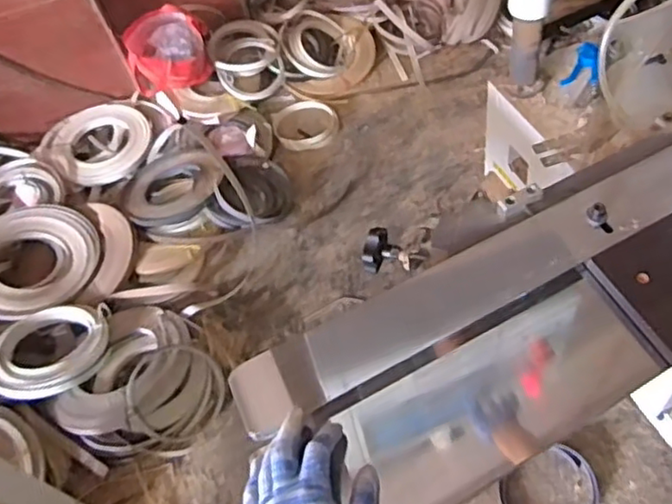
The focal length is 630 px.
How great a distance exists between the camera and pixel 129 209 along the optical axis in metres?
1.699

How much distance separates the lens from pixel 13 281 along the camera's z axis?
5.412ft

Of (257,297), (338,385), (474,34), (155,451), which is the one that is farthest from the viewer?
(474,34)

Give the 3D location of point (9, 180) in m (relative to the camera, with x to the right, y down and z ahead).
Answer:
(-0.813, -0.196, 1.777)

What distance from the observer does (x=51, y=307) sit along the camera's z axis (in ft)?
5.319

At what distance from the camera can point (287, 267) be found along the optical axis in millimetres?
1626

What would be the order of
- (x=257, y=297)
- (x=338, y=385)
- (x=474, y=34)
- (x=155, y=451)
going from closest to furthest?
(x=338, y=385)
(x=155, y=451)
(x=257, y=297)
(x=474, y=34)

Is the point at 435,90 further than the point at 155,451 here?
Yes

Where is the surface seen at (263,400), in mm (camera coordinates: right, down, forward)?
(-64, 139, 649)

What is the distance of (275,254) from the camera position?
1635 millimetres

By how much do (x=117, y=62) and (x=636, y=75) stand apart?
1.376 meters

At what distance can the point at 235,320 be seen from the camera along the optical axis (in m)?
1.595

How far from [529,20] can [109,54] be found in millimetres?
1232

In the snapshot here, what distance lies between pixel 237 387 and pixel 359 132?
1249mm

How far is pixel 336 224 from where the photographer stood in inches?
66.34

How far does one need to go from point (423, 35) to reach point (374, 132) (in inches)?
15.43

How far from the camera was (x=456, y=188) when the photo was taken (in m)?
1.711

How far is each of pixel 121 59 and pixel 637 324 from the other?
1605mm

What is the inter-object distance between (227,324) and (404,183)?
0.577 meters

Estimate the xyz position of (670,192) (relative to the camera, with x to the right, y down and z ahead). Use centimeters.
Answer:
(36.7, -6.4, 64.0)

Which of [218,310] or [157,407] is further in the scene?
[218,310]

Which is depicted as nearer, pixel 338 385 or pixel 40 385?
pixel 338 385

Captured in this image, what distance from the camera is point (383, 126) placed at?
5.812 feet
